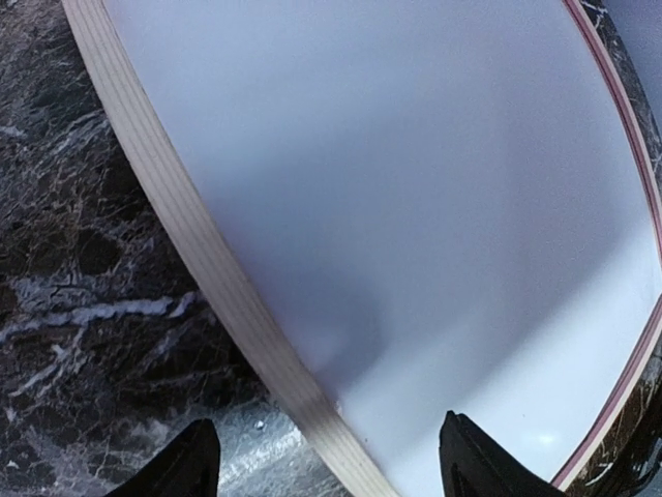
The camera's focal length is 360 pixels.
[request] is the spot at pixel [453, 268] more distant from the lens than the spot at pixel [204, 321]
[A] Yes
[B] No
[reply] A
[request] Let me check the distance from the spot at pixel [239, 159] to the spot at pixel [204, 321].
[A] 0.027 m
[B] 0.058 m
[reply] B
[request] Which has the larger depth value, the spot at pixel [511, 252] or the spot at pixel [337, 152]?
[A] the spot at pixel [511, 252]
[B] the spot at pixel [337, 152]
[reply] A
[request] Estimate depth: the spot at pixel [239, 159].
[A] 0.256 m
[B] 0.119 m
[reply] B
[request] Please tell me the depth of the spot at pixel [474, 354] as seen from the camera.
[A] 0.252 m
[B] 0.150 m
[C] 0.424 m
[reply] B
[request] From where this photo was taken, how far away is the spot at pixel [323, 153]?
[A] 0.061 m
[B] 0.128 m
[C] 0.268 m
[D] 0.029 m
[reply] B
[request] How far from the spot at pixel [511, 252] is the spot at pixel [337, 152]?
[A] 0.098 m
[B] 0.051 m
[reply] A
